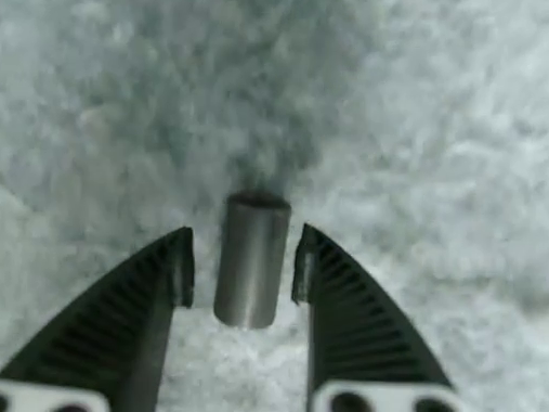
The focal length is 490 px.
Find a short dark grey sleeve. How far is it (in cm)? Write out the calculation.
Location: (252, 259)
Edges: (240, 327), (260, 193)
Apparent span = √((260 - 240)² + (327 - 193)²) = 135 px
Physical span ≈ 3.6 cm
Depth = focal length × physical span / apparent span = 490 × 3.6 / 135 = 13.1 cm
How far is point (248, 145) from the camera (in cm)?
13.6
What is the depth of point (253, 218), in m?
0.127
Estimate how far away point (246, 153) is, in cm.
13.6
